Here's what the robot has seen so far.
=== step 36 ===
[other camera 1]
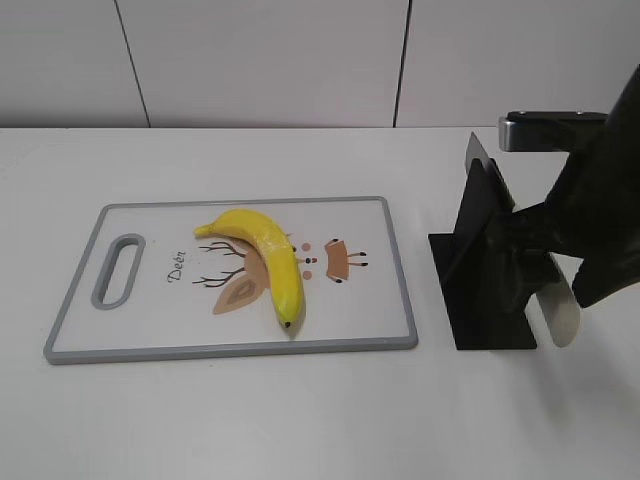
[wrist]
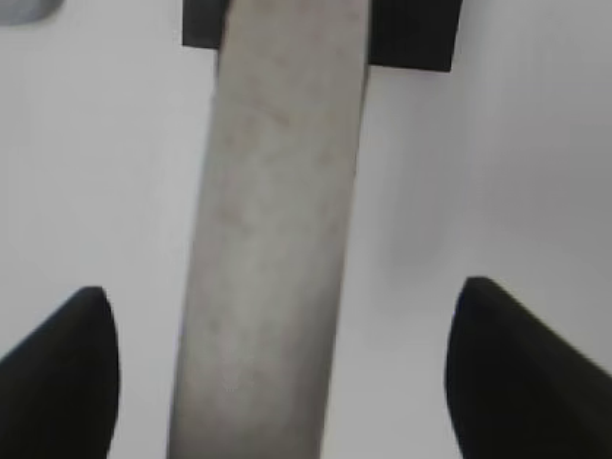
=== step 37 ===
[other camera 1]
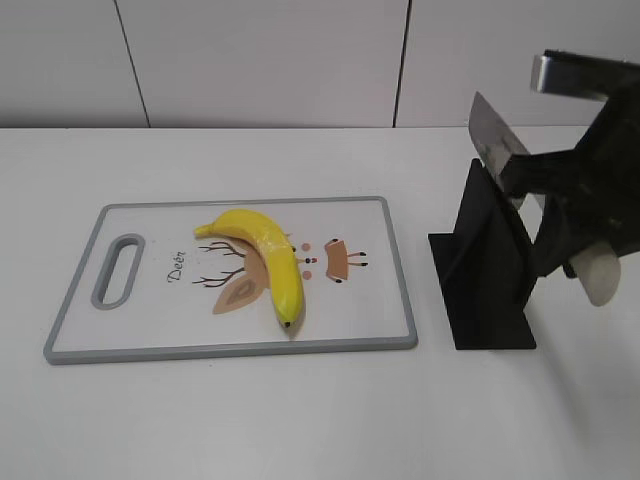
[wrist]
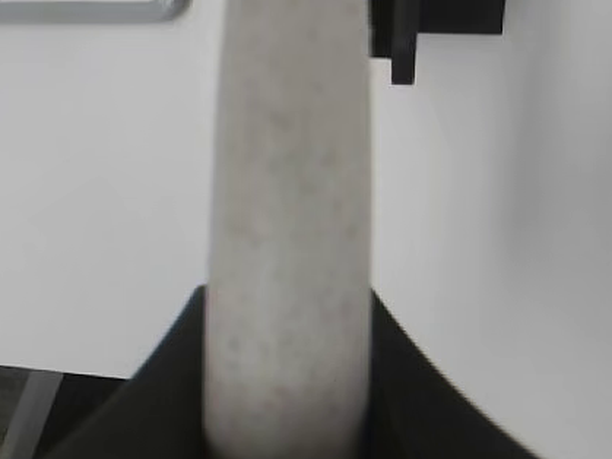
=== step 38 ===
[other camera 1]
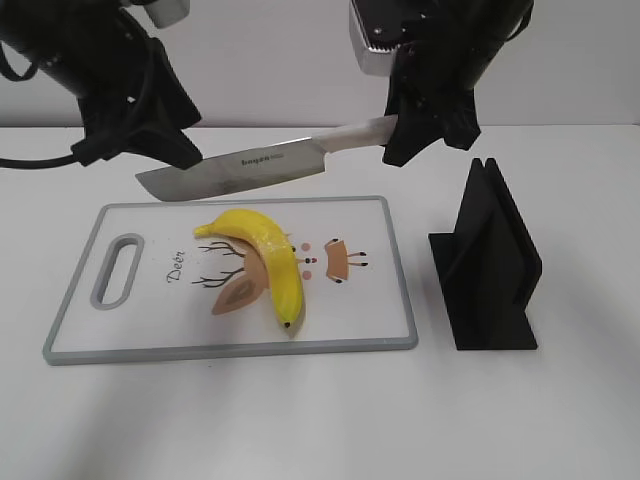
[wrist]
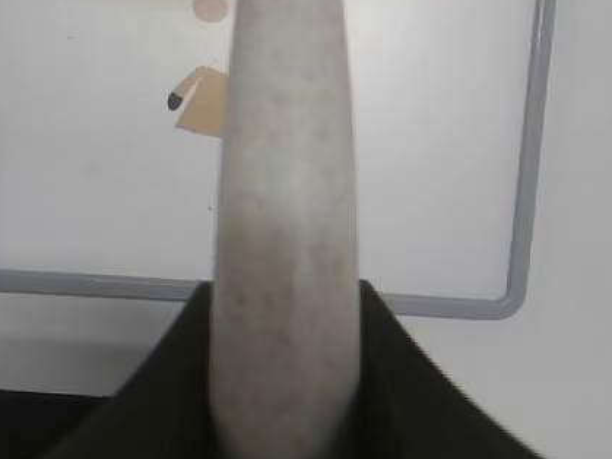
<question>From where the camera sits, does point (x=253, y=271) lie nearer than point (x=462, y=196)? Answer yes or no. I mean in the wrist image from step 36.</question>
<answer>Yes</answer>
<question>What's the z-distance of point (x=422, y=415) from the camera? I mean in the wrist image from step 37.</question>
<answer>Estimated at 80 mm.</answer>
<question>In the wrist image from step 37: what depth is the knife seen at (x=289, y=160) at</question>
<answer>That's 84 mm.</answer>
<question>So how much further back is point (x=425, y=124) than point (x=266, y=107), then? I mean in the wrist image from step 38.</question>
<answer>Estimated 186 mm.</answer>
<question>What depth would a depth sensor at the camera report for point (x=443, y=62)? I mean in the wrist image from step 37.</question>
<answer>262 mm or so.</answer>
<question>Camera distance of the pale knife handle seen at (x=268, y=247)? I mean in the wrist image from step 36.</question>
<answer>Depth: 80 mm.</answer>
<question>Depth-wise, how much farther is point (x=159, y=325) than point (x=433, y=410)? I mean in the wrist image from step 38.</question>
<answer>by 192 mm</answer>
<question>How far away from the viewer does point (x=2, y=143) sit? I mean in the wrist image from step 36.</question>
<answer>Roughly 226 mm.</answer>
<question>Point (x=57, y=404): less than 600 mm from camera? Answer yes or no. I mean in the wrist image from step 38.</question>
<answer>Yes</answer>
